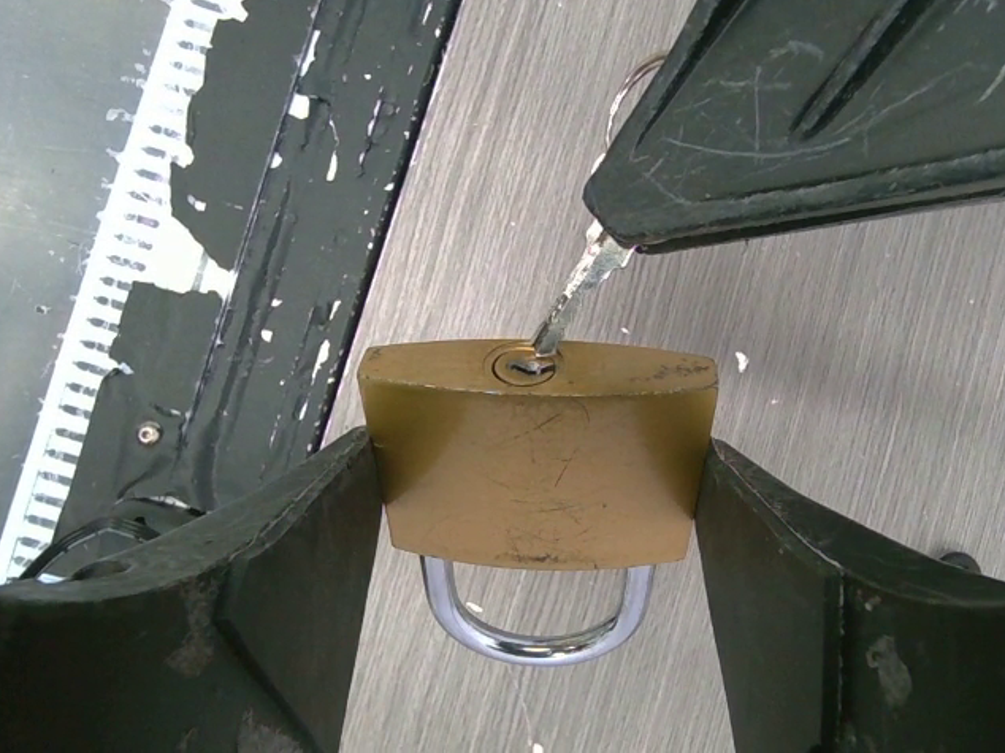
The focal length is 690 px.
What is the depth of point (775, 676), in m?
0.10
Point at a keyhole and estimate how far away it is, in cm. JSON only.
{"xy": [523, 366], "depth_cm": 12.7}
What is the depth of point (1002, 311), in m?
0.37
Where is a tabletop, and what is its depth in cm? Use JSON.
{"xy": [861, 389], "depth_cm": 36.1}
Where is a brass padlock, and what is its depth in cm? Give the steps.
Position in the image: (536, 460)
Edges: (385, 502), (693, 502)
Apparent span = 693 - 385 = 308 px
True span ≈ 6.4 cm
Depth = focal length · true span / apparent span = 690 · 6.4 / 308 = 14.3 cm
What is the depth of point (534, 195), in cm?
34.7
